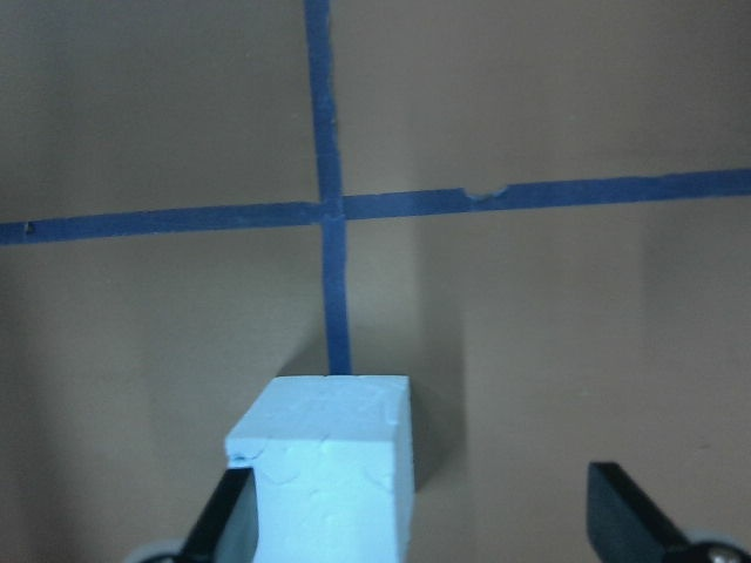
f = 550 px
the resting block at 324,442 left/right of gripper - Left.
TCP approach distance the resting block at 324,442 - 26 millimetres.
